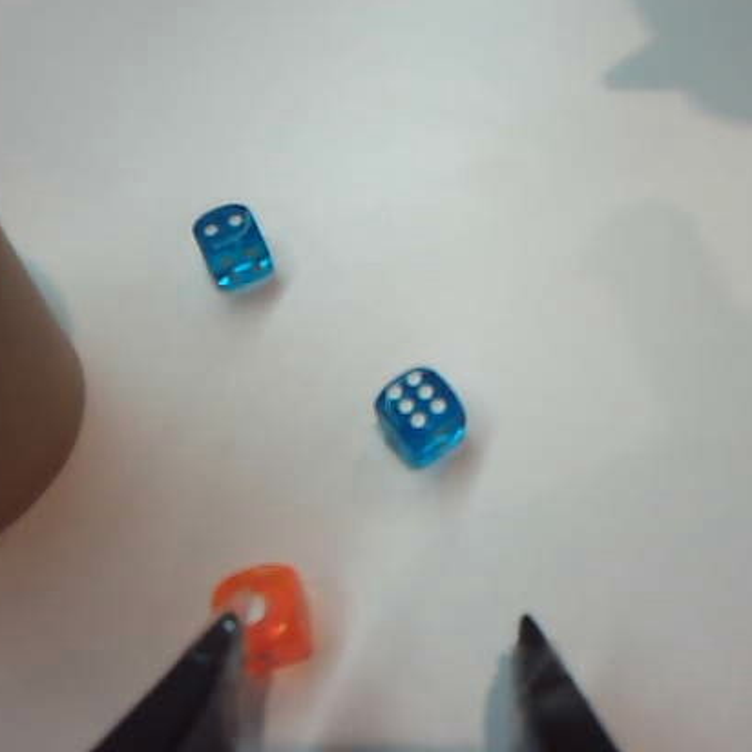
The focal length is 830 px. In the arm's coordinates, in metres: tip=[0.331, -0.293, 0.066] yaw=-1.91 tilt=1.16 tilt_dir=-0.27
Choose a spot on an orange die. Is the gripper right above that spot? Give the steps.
Orange die: pixel (267, 616)
Where the gripper would land: (422, 708)
Error right in the image ≈ -0.019 m
Error up in the image ≈ 0.009 m
Image right, in the arm's axes = (cos(yaw), sin(yaw)) = (cos(-1.91), sin(-1.91)) = (-0.333, -0.943)
Image up, in the arm's axes = (-sin(yaw), cos(yaw)) = (0.943, -0.333)
Move = error right · image right + error up · image up = -0.019 · (-0.333, -0.943) + 0.009 · (0.943, -0.333) = (0.015, 0.015) m
Goal = tip + move = (0.331, -0.293) + (0.015, 0.015) = (0.346, -0.278) m
Length of the move = √(0.015² + 0.015²) = 0.021 m
Lined up (within 0.02 m)? 0.021 ≥ 0.02, so no
